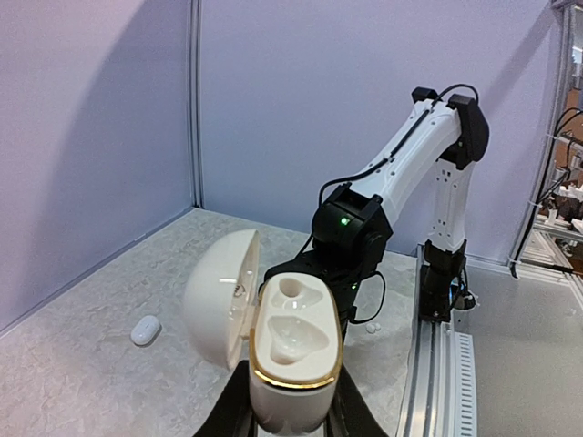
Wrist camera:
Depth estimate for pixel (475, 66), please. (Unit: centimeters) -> Roughly 59.7 centimeters.
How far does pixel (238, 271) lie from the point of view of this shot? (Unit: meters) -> Roughly 0.077 meters.
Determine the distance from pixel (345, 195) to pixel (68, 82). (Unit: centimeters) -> Roughly 61.7 centimeters.
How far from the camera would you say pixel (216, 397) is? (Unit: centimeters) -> Roughly 39.7 centimeters.
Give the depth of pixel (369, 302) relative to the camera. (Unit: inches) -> Roughly 24.1 inches.
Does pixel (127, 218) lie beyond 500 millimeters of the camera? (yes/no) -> Yes.
